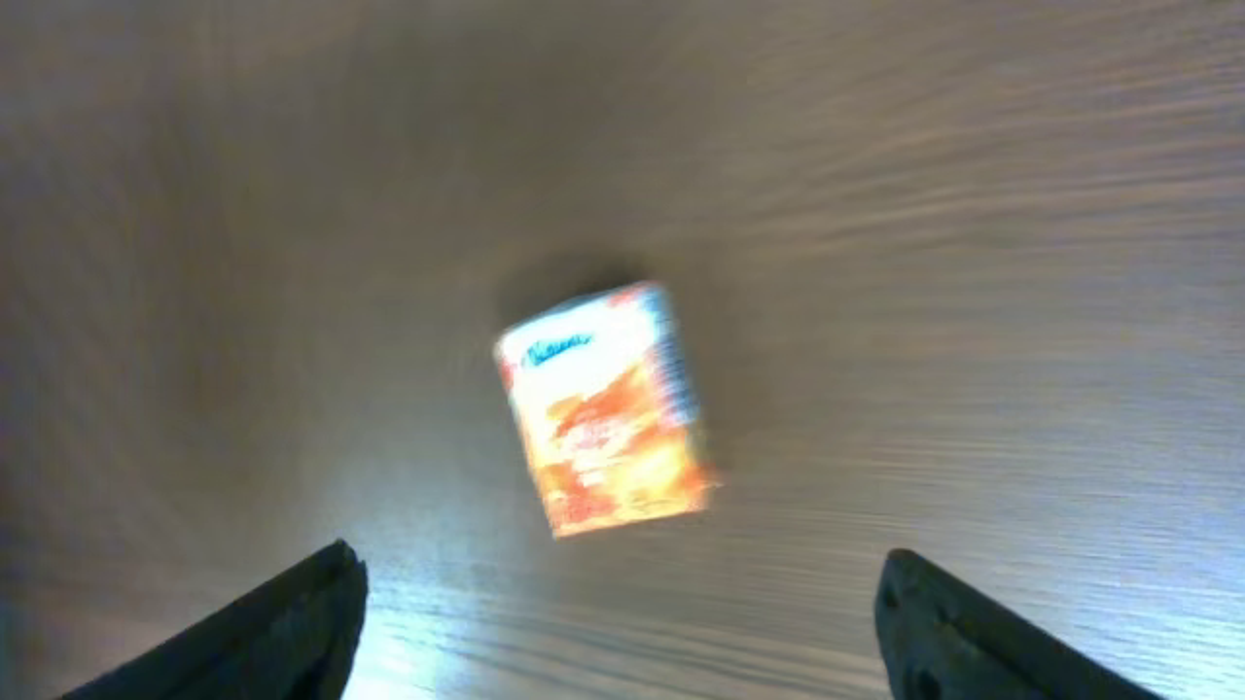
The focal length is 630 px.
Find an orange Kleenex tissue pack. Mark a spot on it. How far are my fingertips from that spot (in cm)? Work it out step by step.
Where the fingertips would meet: at (615, 580), depth: about 9.5 cm
Orange Kleenex tissue pack: at (590, 358), depth: about 21.9 cm
Forward = object depth - fingertip depth = 21.9 - 9.5 = 12.4 cm
Right of the fingertips: about -0.9 cm
Down from the fingertips: about -3.1 cm
Straight-line distance = sqrt(forward^2 + right^2 + down^2) = sqrt(12.4^2 + (-0.9)^2 + (-3.1)^2) = 12.8 cm
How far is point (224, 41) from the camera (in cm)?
30.0
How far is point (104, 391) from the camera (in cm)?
36.6
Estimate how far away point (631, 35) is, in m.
0.225
